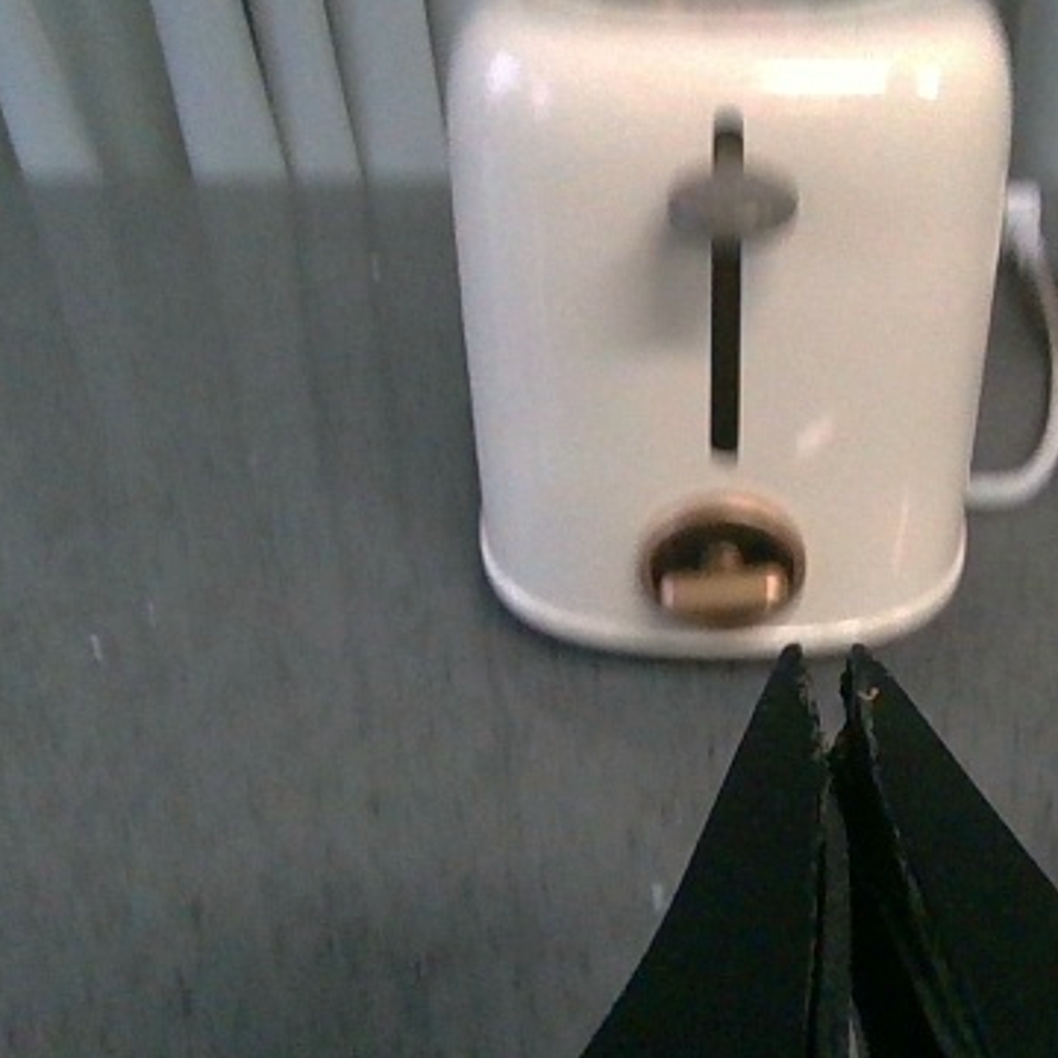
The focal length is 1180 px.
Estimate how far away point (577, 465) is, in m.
0.263
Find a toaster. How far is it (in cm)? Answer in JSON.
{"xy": [733, 177], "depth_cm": 21.1}
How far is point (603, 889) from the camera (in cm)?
24.6
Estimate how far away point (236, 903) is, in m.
0.244
